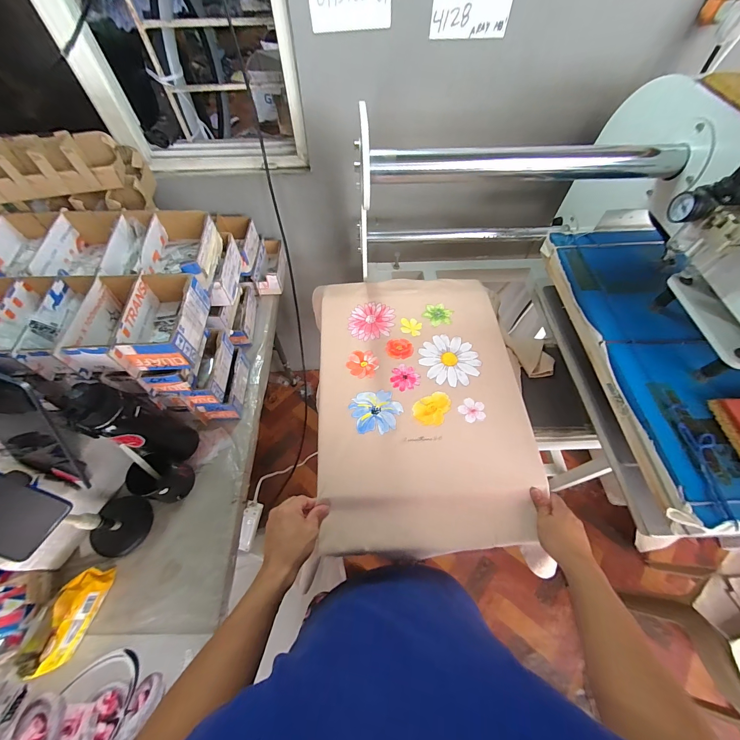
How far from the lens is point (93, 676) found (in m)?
0.530

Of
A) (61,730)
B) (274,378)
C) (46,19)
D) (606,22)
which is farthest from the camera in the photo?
(274,378)

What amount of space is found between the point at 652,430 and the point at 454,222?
32.32 inches

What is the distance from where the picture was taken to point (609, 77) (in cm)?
72.3

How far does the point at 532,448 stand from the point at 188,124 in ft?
3.930

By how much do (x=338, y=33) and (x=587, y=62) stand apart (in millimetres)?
558

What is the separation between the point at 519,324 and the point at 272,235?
1.045m

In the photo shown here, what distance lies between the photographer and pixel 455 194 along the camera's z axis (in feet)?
3.229

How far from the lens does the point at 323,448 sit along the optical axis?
589 mm

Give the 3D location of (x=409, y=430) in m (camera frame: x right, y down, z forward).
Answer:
(0.075, 0.115, 0.602)

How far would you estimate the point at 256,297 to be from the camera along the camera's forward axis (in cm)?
94.2

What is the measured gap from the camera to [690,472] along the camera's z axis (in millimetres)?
445

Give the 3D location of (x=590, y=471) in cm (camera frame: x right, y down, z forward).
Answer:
(83.1, 38.2, 120.1)

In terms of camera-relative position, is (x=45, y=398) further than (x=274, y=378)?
No

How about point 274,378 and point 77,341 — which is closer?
point 77,341

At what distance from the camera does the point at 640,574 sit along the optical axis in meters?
1.291

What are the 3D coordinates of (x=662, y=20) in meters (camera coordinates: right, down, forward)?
(0.583, -0.698, 0.636)

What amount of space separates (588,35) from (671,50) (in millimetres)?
182

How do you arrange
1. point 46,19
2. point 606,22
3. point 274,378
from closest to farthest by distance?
1. point 46,19
2. point 606,22
3. point 274,378

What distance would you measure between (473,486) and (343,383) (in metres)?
0.312

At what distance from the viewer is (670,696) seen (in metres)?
0.305

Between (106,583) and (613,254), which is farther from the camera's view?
(613,254)

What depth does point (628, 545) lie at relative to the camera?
53.33 inches
